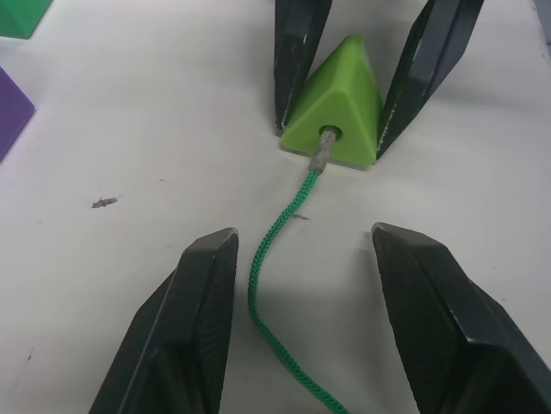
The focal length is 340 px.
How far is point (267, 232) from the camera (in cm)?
10.3
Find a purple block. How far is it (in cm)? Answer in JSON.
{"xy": [15, 107], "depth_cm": 11.1}
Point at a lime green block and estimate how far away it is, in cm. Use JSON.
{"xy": [339, 97], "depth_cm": 9.6}
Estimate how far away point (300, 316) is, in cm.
9.3
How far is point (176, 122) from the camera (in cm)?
12.1
